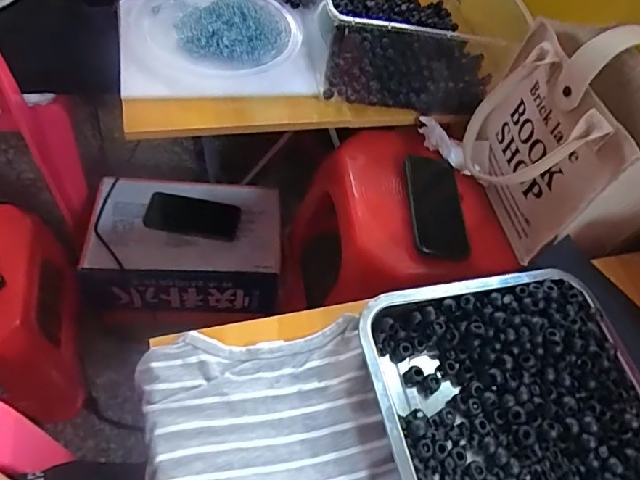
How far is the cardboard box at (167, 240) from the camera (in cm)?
90.8
